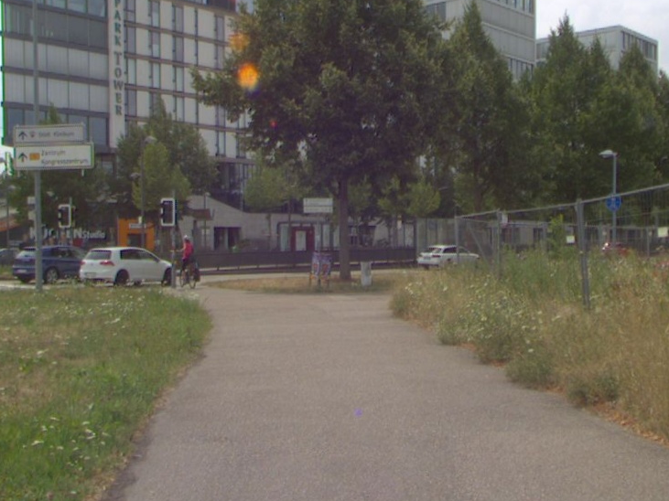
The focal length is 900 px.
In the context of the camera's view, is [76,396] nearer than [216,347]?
Yes

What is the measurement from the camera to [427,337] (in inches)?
544

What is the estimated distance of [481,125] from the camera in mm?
41089

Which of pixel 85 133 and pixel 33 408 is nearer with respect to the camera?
pixel 33 408

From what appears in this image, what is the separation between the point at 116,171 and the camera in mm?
73075

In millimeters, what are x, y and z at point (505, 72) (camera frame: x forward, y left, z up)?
(41742, -7854, 7864)

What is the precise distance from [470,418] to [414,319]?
9.27 metres

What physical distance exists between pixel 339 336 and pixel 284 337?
896 millimetres

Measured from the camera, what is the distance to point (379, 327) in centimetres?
1557

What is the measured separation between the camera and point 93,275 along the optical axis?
3176 centimetres

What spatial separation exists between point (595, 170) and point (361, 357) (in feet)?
124

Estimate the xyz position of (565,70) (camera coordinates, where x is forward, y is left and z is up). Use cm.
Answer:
(4918, -1249, 935)

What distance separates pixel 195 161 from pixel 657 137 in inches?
1420

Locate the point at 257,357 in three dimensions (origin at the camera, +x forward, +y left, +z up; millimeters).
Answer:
(11908, 1027, -1362)

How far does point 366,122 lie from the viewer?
30053mm

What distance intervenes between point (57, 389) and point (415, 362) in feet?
15.8

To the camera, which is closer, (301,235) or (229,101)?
(229,101)

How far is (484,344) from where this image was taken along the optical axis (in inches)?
443

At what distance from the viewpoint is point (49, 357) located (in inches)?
398

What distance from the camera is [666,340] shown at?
7410 mm

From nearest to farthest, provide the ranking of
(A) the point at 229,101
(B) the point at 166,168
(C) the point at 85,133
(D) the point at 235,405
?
(D) the point at 235,405 < (C) the point at 85,133 < (A) the point at 229,101 < (B) the point at 166,168

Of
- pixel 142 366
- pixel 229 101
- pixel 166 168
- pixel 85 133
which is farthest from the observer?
pixel 166 168

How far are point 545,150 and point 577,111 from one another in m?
9.12
